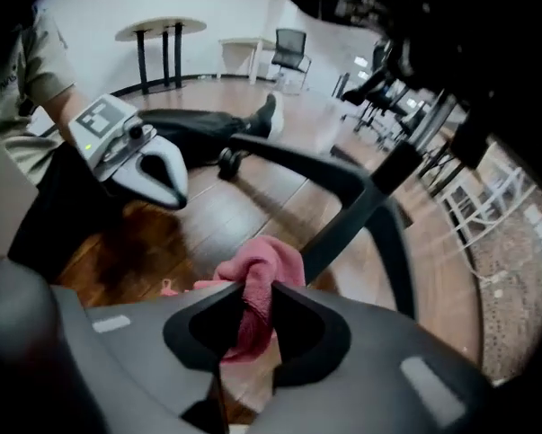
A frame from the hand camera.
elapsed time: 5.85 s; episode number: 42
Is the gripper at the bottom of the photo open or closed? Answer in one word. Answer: Closed
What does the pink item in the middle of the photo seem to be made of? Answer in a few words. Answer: soft fabric
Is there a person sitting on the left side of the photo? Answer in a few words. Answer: Yes, there is.
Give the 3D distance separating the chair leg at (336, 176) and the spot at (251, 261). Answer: Around 8.1 in
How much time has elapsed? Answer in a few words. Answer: 5.85 s
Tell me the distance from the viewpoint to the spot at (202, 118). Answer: Around 12.7 in
